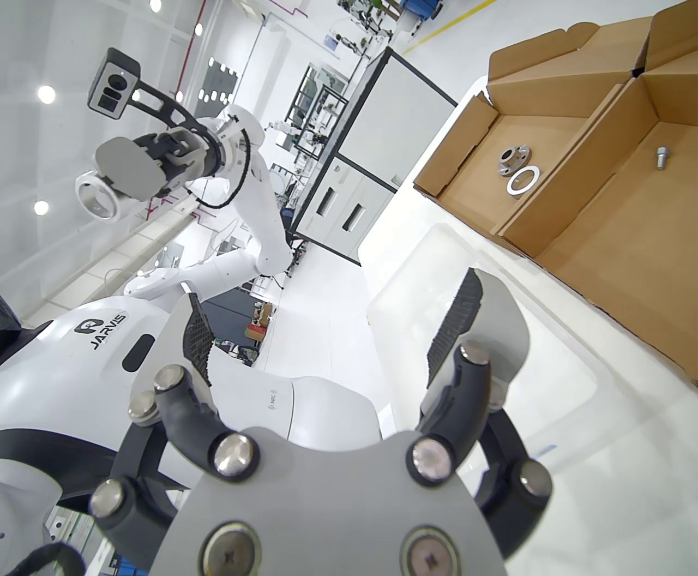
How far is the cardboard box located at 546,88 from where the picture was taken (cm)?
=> approx. 35.7 cm
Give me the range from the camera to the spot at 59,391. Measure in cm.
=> approx. 30.0 cm
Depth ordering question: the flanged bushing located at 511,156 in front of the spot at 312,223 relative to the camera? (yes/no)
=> yes
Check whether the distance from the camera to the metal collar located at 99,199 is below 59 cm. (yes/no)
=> yes
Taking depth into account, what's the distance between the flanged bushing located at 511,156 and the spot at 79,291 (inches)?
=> approx. 271.4 in
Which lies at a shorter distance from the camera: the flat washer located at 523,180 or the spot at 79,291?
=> the flat washer located at 523,180
